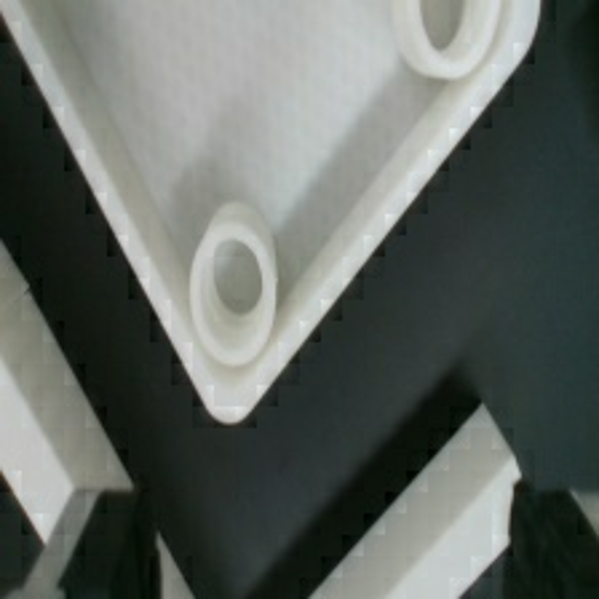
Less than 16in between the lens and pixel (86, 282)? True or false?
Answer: true
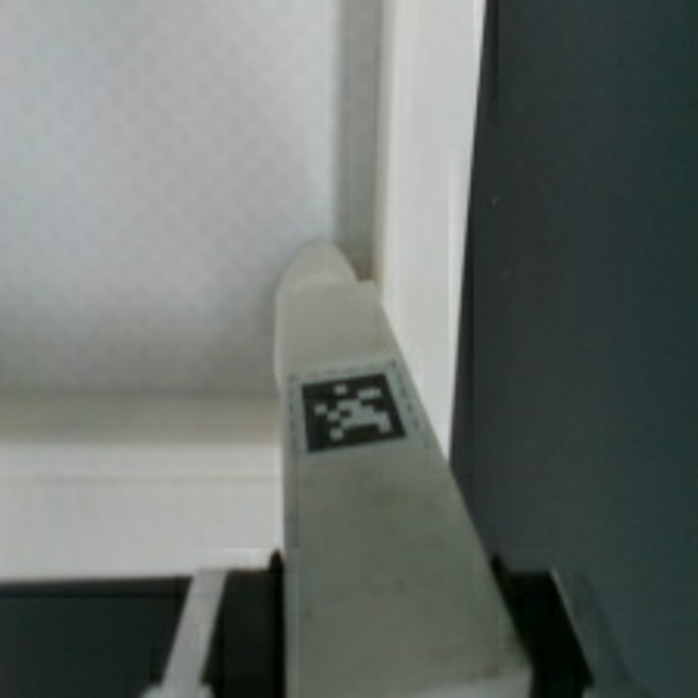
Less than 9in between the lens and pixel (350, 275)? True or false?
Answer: true
